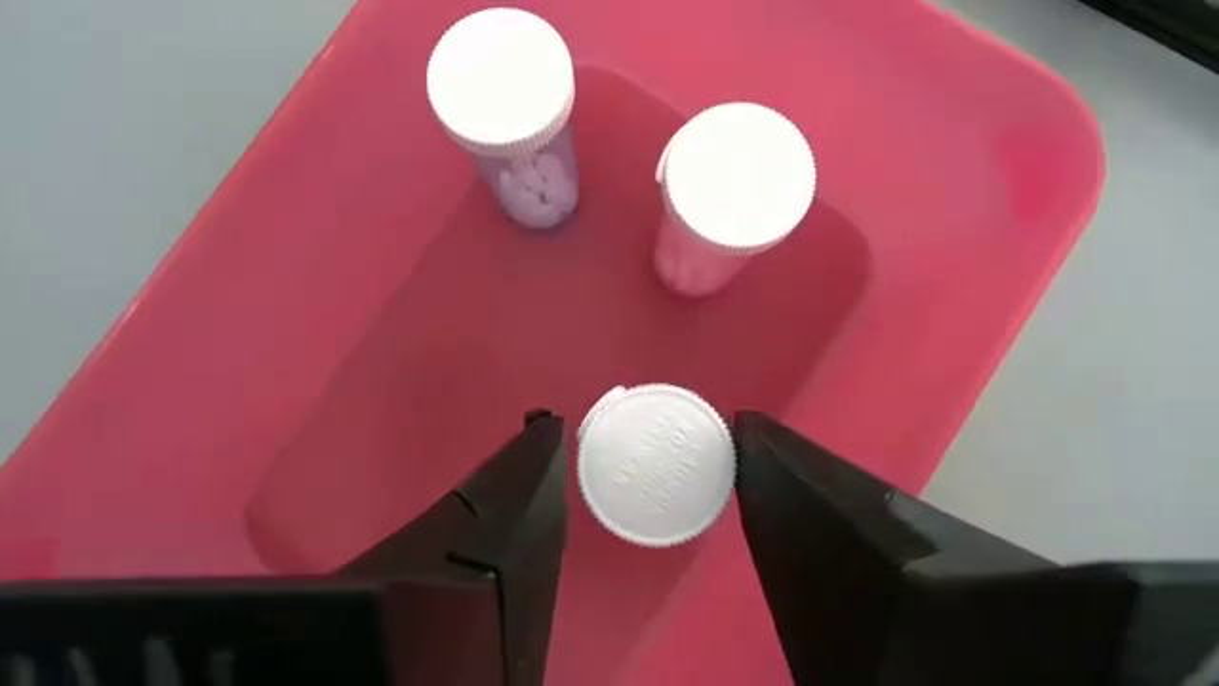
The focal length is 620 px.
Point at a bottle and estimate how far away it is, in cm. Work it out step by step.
Location: (654, 467)
Endpoints: (656, 383), (656, 547)
Apparent size = 547 - 383 = 164 px
Physical size ≈ 2.8 cm
Distance from the camera = focal length * physical size / apparent size = 620 * 2.8 / 164 = 10.6 cm
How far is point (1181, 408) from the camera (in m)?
0.168
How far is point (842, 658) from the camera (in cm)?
7.1
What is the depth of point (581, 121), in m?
0.183
